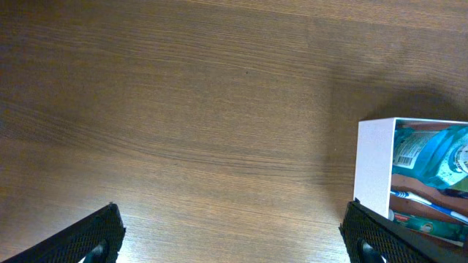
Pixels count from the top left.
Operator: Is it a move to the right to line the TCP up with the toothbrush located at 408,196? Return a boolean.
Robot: true
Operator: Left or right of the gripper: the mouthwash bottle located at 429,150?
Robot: right
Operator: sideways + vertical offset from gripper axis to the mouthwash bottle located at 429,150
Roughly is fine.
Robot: right by 23cm / down by 7cm
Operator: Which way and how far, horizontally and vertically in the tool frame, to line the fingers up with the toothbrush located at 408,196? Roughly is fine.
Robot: right by 27cm / down by 18cm
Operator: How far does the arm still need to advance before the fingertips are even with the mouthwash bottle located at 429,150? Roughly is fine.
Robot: ~17cm
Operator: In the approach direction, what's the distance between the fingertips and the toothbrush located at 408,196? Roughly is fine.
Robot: ~22cm
